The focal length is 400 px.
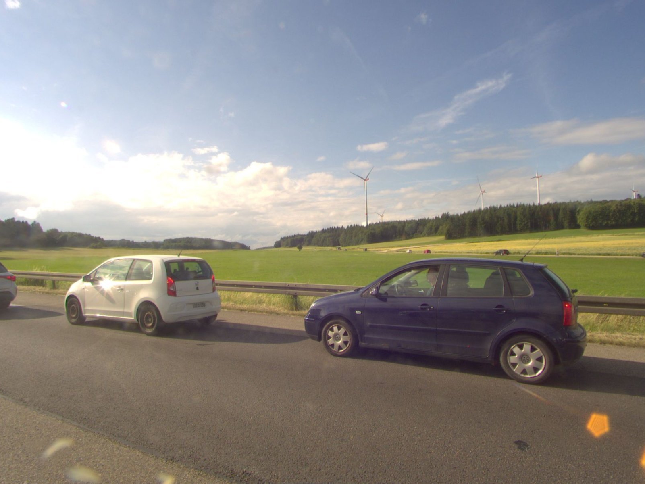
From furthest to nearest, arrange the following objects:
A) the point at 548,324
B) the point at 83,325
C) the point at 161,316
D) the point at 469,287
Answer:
the point at 83,325
the point at 161,316
the point at 469,287
the point at 548,324

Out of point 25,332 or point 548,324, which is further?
point 25,332

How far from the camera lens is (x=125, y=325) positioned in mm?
8217

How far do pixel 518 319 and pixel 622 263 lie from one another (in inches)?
2777

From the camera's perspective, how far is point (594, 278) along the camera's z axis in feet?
128

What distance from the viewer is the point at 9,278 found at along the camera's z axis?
10.3m

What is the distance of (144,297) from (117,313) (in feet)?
2.83

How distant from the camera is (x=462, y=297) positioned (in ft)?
18.8

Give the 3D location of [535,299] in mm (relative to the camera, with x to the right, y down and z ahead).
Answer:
(2470, 639, 4678)

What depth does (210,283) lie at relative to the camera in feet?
26.5

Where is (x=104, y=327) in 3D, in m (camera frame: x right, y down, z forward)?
(-4.51, 1.69, 8.00)

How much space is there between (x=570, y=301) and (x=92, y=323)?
8.76m

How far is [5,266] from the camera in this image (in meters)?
10.4

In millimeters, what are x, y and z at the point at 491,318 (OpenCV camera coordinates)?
(2035, 897, 4851)

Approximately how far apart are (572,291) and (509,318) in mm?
799

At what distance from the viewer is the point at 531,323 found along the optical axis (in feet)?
15.1

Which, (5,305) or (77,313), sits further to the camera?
(5,305)

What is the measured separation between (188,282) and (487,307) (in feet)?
17.5

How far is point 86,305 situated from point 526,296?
815cm

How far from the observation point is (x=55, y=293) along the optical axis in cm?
1486

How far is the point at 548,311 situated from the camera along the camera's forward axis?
4602mm

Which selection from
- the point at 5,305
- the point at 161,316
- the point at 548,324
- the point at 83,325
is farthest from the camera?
the point at 5,305

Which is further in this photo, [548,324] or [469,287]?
[469,287]
